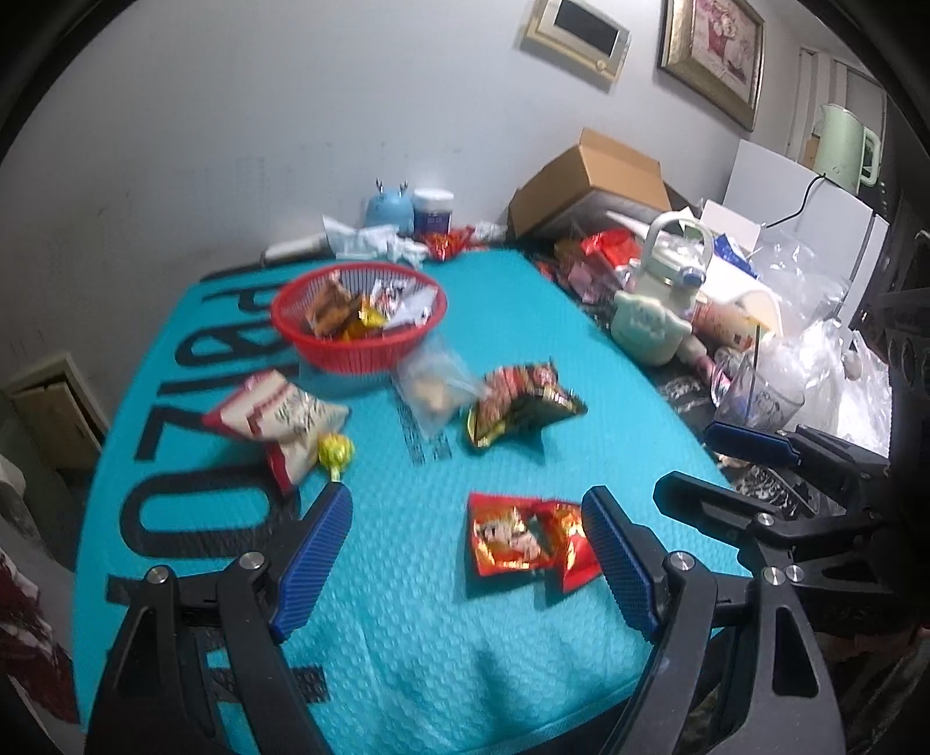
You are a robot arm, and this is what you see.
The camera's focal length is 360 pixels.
Input: If a box is put right beside the dark green-and-red packet at 520,403 on its right-hand side in the picture, is it horizontally closer to the yellow lollipop than the dark green-and-red packet at 520,403 is? Answer in JSON.
Output: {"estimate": "no"}
Input: If a bug swapped left and right in a detector, which object would it wrongly call the left one, the yellow lollipop or the dark green-and-red packet at 520,403? Answer in JSON.
Output: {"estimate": "the dark green-and-red packet"}
